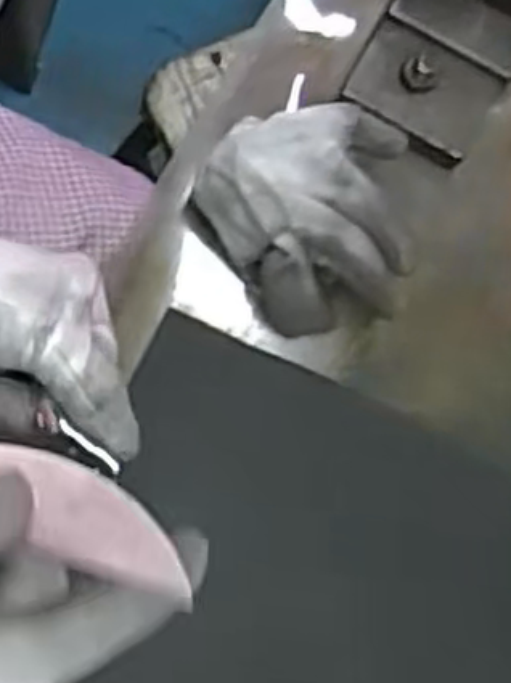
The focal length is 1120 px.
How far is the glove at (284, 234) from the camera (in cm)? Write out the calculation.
Opposite edges: (304, 106), (302, 338)
Real size ≈ 9.8 cm
Apparent size = √((304 - 302)² + (338 - 106)²) = 232 px
Distance from the camera = focal length × real size / apparent size = 1120 × 9.8 / 232 = 47.3 cm
